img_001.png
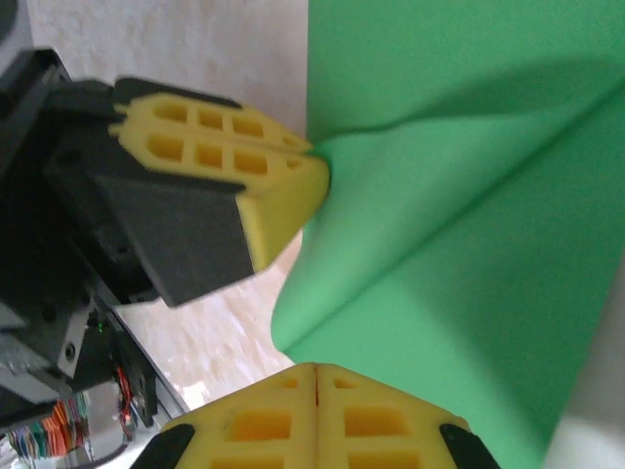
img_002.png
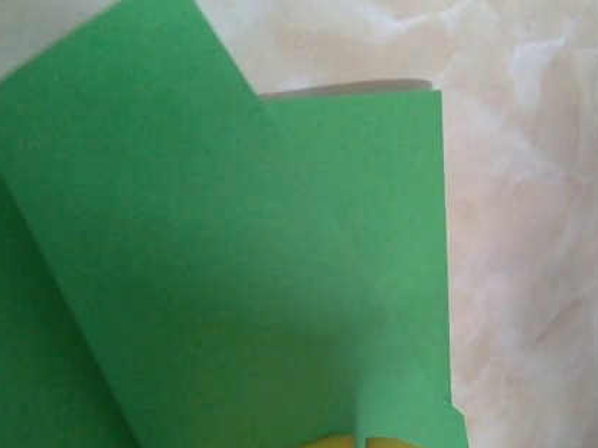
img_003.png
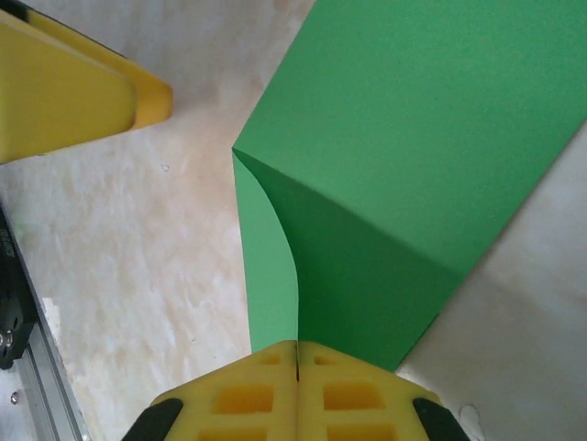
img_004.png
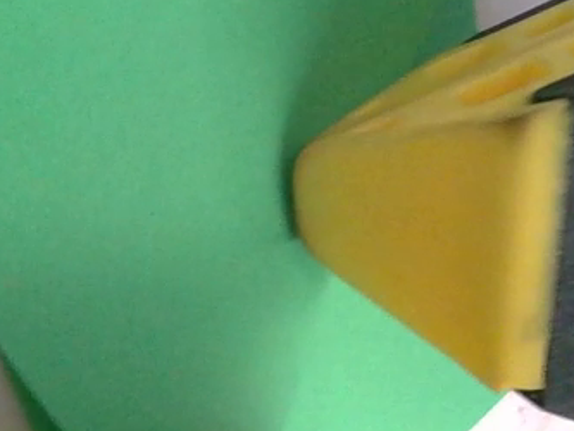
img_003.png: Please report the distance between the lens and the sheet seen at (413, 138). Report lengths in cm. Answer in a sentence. From where the picture was taken, the sheet seen at (413, 138) is about 11.3 cm away.
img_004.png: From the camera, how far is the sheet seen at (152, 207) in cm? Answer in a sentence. Looking through the camera, the sheet seen at (152, 207) is about 8.2 cm away.
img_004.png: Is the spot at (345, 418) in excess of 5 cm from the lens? Yes
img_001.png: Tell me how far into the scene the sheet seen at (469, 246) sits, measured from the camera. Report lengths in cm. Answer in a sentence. The depth of the sheet seen at (469, 246) is 10.1 cm.
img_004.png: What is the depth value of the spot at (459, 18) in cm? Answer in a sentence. Measured from the camera, the spot at (459, 18) is 12.1 cm away.
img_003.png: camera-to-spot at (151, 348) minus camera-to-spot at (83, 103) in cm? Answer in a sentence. From the camera, the spot at (151, 348) is more distant than the spot at (83, 103) by 9.7 cm.
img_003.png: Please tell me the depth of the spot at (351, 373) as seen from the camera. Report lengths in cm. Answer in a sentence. The z-distance from the camera to the spot at (351, 373) is 7.3 cm.
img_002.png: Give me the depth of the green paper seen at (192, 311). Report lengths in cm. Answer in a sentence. Seen from the camera, the green paper seen at (192, 311) lies at a depth of 6.9 cm.
